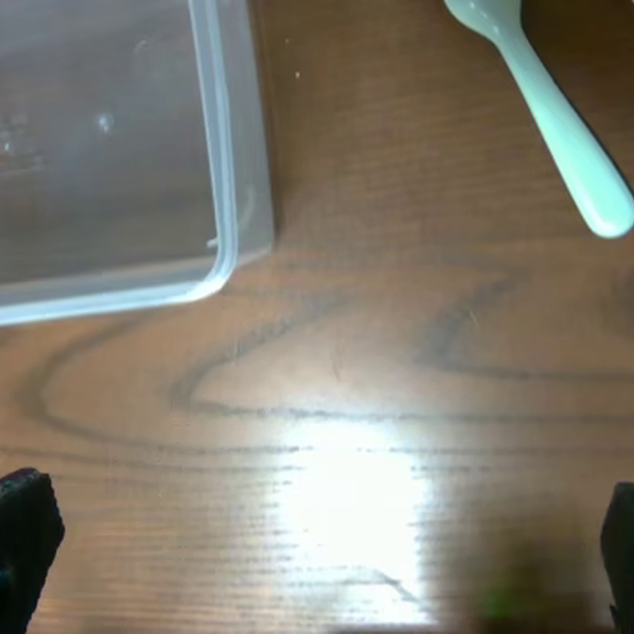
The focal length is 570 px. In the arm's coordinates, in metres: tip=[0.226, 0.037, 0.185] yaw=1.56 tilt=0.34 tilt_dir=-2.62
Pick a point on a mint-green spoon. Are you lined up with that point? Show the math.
Mint-green spoon: at (571, 143)
Spot straight below the gripper: (394, 332)
Gap right in the image ≈ 0.078 m
Gap up in the image ≈ 0.089 m
Image right, in the arm's axes = (cos(yaw), sin(yaw)) = (cos(1.56), sin(1.56)) = (0.011, 1.000)
Image up, in the arm's axes = (-sin(yaw), cos(yaw)) = (-1.000, 0.011)
Move = gap right × image right + gap up × image up = 0.078 × (0.011, 1.000) + 0.089 × (-1.000, 0.011) = (-0.088, 0.079) m
Target = tip + move = (0.226, 0.037) + (-0.088, 0.079) = (0.138, 0.116) m
Distance to move = √((-0.088)² + 0.079²) = 0.118 m
Lined up (within 0.02 m)? 0.118 ≥ 0.02, so no
